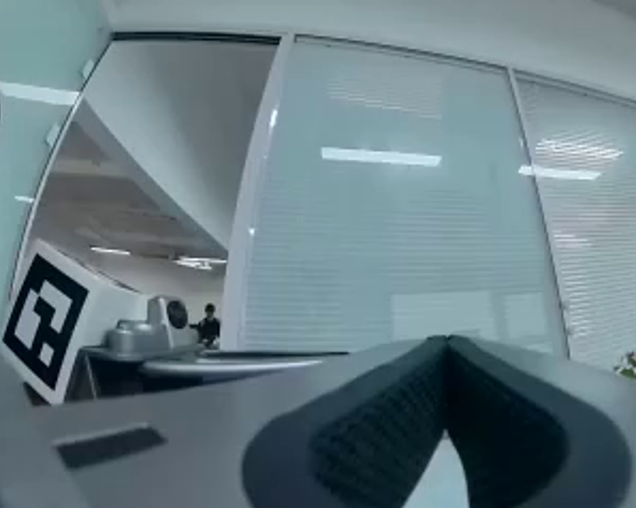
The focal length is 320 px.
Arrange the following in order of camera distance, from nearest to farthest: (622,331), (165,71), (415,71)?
(622,331) < (415,71) < (165,71)

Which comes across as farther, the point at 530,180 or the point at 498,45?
the point at 498,45

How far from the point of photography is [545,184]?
1.097 m

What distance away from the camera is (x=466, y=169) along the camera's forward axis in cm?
113.1

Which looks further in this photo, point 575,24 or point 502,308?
point 575,24

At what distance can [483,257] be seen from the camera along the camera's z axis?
1044 millimetres

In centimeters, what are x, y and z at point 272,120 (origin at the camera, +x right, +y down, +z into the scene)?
(-19.5, -49.1, 120.5)

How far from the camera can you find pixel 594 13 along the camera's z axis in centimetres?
139.3

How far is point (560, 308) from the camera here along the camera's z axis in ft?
3.190

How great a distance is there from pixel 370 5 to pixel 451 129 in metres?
0.853

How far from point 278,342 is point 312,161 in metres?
0.616

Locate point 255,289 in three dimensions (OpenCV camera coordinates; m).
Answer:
(-0.194, 0.109, 1.066)

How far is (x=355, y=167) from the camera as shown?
1150 mm

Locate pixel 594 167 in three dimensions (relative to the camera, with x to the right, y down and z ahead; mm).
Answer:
(1290, -371, 1106)

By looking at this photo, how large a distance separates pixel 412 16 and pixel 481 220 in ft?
3.845

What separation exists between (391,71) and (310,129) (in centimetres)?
48.0

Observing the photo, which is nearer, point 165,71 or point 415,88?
point 415,88

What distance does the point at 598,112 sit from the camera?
1190 mm

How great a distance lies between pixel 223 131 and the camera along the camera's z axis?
2.097 meters

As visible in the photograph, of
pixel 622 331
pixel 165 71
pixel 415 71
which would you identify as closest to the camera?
pixel 622 331

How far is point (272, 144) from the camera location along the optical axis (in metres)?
1.189

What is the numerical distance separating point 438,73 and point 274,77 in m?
0.743

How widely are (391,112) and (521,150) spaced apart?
0.606m
